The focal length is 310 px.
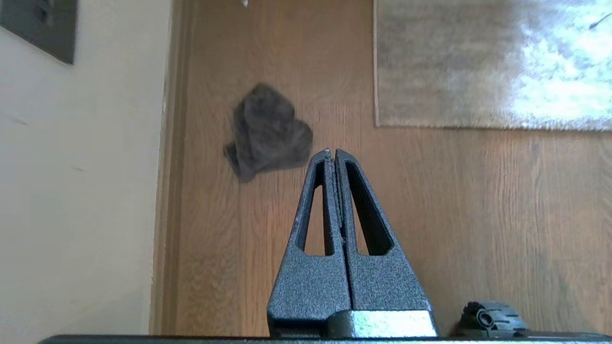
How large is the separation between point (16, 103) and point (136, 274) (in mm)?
321

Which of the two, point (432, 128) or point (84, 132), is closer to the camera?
point (84, 132)

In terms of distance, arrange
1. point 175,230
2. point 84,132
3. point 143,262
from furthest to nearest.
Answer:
1. point 175,230
2. point 143,262
3. point 84,132

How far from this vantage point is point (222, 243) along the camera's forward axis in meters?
0.635

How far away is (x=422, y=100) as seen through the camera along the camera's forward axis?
25.97 inches

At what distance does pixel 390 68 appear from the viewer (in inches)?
26.22

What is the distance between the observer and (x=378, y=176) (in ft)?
2.146

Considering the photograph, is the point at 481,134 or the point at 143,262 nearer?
the point at 143,262

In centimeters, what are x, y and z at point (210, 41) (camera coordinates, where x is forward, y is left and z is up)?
(67.8, 20.9, 29.8)

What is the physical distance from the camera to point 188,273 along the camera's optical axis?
628mm

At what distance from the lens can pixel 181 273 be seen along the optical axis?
0.628 meters

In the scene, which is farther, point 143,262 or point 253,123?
point 253,123

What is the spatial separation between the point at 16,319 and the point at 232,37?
0.595m

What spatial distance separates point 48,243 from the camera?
323 millimetres

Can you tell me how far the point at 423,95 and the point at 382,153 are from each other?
152 mm

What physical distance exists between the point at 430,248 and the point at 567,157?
1.165 ft

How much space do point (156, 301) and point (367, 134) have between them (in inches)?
20.43

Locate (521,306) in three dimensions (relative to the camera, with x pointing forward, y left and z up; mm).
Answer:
(625, -437, -263)

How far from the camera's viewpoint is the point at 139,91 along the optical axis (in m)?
0.495

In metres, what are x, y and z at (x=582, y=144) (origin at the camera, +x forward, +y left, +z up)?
(0.658, -0.589, 0.071)

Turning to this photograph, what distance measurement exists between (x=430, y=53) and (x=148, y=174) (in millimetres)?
614

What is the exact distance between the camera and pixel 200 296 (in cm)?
62.4

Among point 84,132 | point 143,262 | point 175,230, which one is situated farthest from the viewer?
point 175,230
